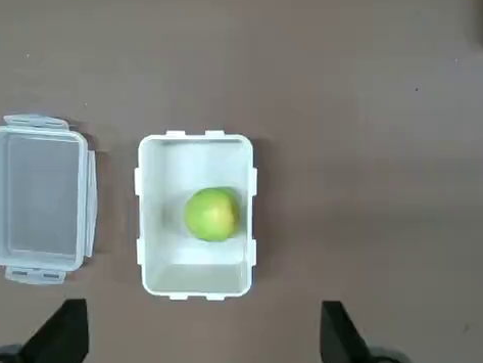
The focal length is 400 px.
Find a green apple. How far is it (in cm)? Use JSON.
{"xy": [211, 213], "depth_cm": 56.0}
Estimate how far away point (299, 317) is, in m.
0.651
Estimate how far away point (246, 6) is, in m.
0.598
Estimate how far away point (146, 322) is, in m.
0.660
